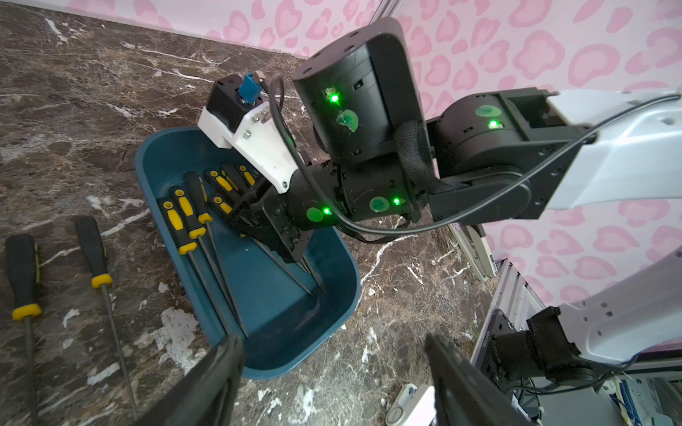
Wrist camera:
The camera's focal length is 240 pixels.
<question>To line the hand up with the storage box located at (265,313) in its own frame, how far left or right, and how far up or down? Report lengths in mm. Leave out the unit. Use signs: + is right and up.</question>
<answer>(-75, -126)</answer>
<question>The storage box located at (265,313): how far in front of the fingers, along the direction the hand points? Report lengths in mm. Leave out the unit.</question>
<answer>127</answer>
